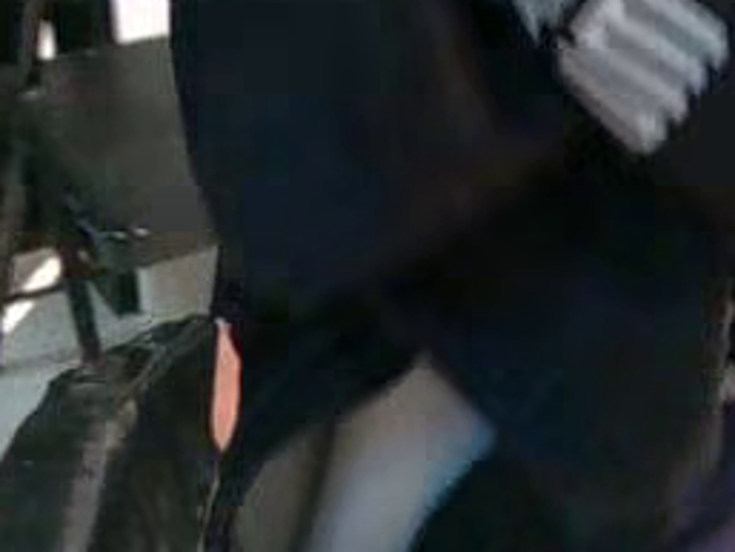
the spot at pixel (190, 410) depth (from camera): 97 mm.
deeper of the spot at pixel (92, 201) and the spot at pixel (210, 387): The spot at pixel (92, 201).
estimated 3D distance, the spot at pixel (92, 201) to the spot at pixel (178, 398): 801 mm.
lens-to-spot at pixel (178, 398) distance: 94 mm.
